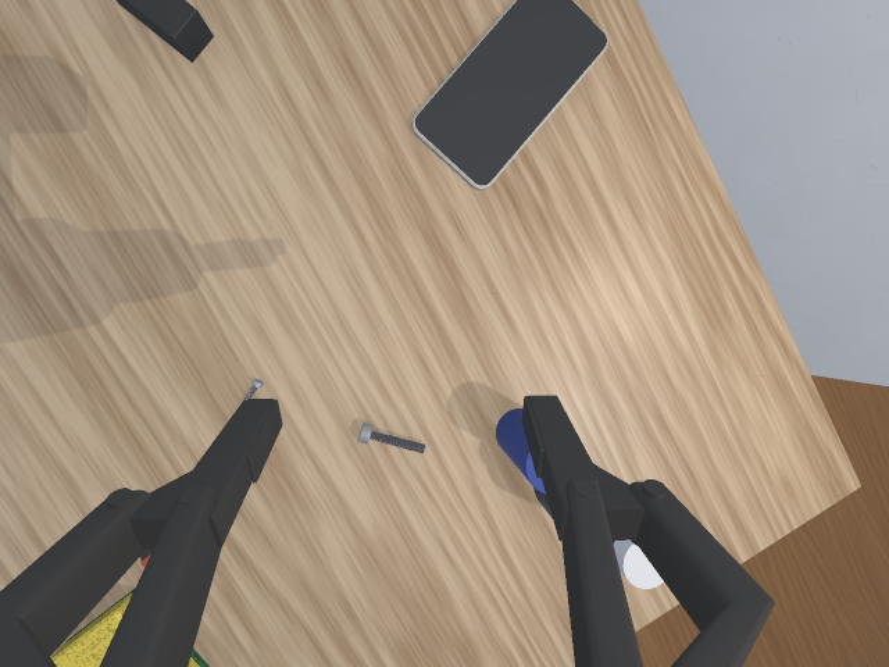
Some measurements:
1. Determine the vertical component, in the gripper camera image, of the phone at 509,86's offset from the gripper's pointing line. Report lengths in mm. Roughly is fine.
Offset is 87 mm up.
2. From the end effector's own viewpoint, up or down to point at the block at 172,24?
Up, as the camera sees it.
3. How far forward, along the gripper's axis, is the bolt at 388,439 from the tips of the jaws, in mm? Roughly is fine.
Estimated 162 mm.
